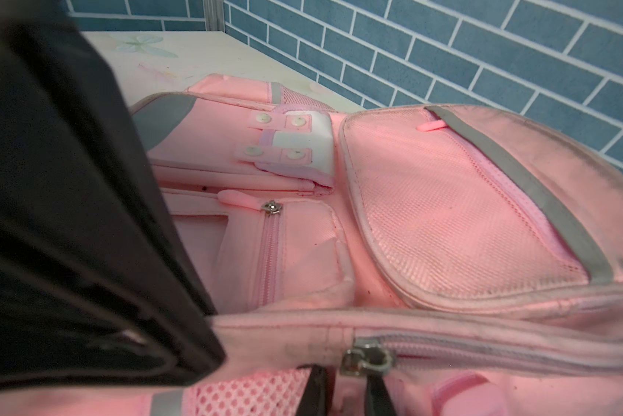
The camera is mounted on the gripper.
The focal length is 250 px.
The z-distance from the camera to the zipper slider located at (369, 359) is 8 centimeters.
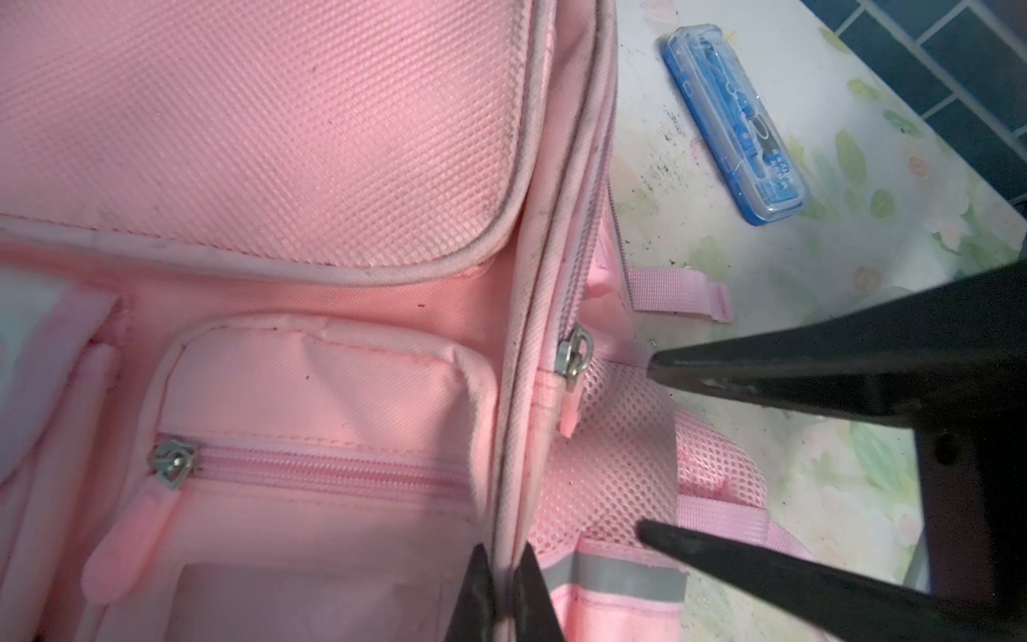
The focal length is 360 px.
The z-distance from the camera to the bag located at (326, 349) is 11 centimeters.
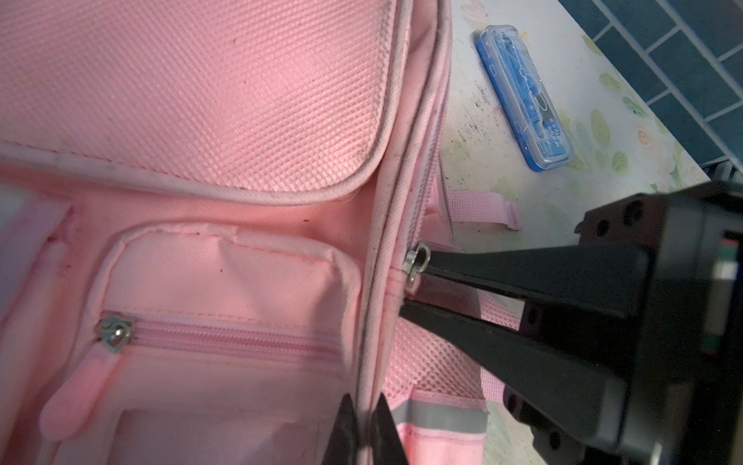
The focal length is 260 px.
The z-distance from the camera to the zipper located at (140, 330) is 10 centimeters.
